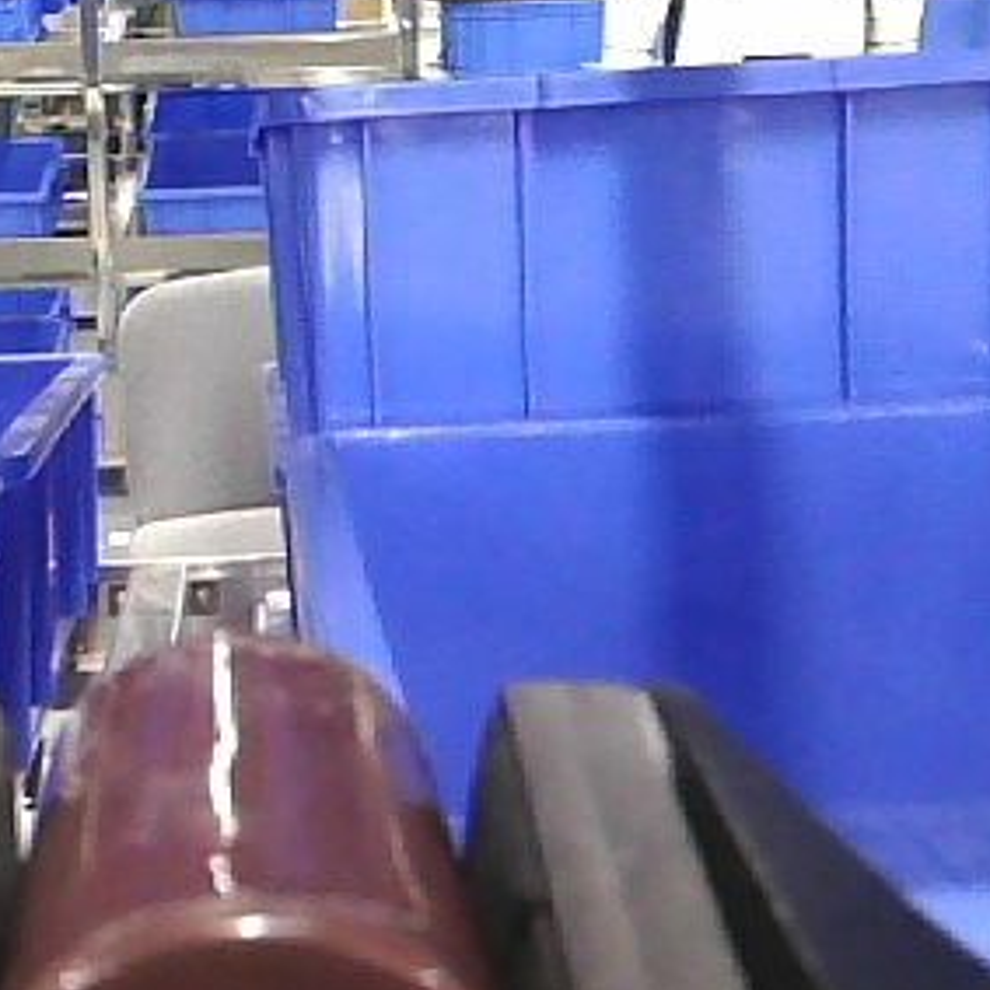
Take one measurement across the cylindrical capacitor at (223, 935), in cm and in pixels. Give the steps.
Actual span ≈ 2.5 cm
Edges: (15, 935), (474, 935)
Span in pixels = 474 - 15 = 459 px
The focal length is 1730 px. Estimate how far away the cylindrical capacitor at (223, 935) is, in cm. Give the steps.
Distance = focal length × actual span / span in pixels = 1730 × 2.5 / 459 = 9.4 cm
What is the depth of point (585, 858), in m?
0.097
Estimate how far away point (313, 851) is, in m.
0.095
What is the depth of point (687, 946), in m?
0.090
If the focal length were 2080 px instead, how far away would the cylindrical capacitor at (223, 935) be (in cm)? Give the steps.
Distance = focal length × actual span / span in pixels = 2080 × 2.5 / 459 = 11.3 cm
